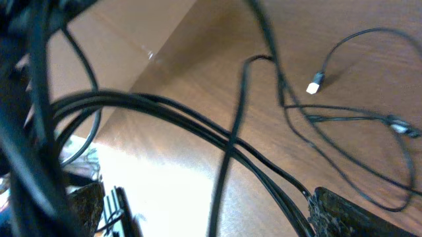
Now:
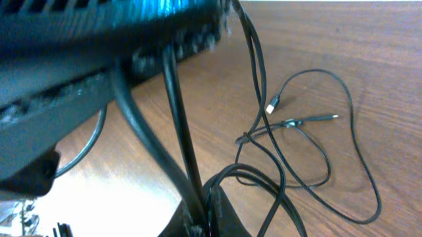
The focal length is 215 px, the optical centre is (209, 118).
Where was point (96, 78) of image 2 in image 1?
moved
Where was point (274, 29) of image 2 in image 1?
out of view
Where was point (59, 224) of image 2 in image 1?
[116, 187]
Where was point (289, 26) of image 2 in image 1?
out of view
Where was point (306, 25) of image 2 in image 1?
out of view
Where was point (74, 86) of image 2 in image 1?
moved
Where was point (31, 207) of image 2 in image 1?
[96, 172]
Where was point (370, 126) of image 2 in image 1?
out of view
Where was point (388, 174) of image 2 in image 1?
out of view
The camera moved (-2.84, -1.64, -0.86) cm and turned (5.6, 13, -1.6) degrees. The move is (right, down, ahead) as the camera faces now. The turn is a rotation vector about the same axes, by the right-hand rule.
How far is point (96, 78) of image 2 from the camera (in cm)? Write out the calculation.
Match in image 1: it moved, so can't triangulate
Estimated depth ≈ 5.0 cm
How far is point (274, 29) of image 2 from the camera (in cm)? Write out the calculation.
Match in image 1: out of view, so can't triangulate
Estimated depth ≈ 50.1 cm
